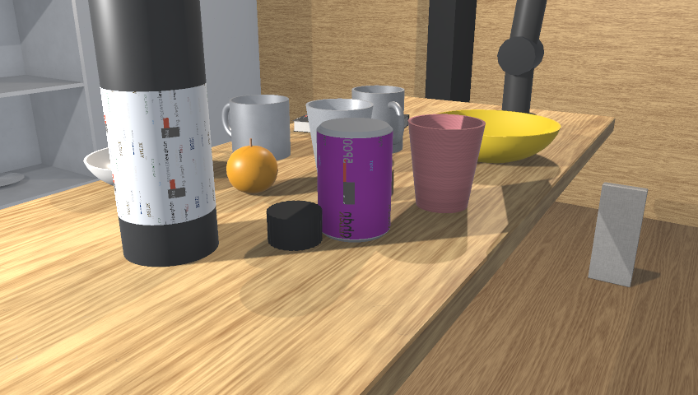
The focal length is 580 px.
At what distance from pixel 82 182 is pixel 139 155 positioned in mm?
1438

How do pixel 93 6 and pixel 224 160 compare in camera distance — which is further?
pixel 224 160

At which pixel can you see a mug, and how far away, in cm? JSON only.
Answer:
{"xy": [259, 123], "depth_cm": 81.6}

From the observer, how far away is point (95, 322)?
0.426 metres

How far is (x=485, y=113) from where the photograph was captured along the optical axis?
94.3 centimetres

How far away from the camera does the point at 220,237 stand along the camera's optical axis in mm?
577

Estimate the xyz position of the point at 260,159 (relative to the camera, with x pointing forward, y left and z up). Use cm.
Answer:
(67.6, 10.3, 4.5)

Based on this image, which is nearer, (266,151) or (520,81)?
(266,151)

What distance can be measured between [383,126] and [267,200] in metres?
0.195

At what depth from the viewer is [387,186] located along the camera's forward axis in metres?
0.561

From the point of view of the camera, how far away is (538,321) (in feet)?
7.075

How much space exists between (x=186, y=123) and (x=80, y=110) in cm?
145.2

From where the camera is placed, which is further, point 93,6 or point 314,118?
point 314,118

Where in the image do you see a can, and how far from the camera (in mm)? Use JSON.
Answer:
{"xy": [355, 178], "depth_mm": 540}

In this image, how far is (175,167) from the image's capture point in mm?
490

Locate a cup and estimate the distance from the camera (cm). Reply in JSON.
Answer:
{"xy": [444, 160], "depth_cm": 61.3}

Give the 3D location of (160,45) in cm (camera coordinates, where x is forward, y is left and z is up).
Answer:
(45.6, 14.9, 12.0)

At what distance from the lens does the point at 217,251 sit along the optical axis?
54.6cm

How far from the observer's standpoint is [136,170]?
48.5 cm

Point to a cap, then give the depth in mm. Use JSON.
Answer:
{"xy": [294, 225], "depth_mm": 539}

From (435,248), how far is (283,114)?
37.2cm
